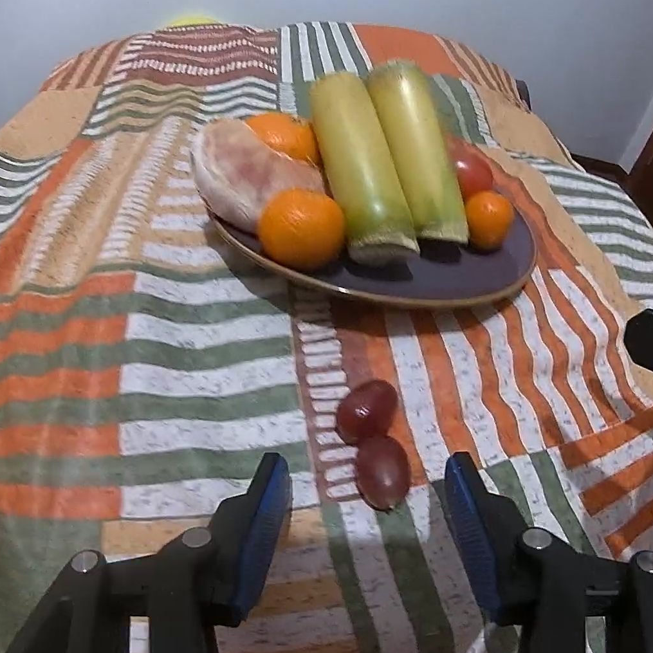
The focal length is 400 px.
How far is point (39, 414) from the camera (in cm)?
12.2
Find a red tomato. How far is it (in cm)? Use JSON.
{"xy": [473, 169], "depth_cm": 21.2}
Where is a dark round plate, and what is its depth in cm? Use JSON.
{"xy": [448, 273], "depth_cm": 19.9}
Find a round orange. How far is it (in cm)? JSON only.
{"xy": [302, 227], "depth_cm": 14.9}
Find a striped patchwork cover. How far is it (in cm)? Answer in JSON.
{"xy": [73, 372], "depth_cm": 13.3}
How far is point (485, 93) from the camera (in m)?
0.370
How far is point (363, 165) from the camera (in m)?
0.167
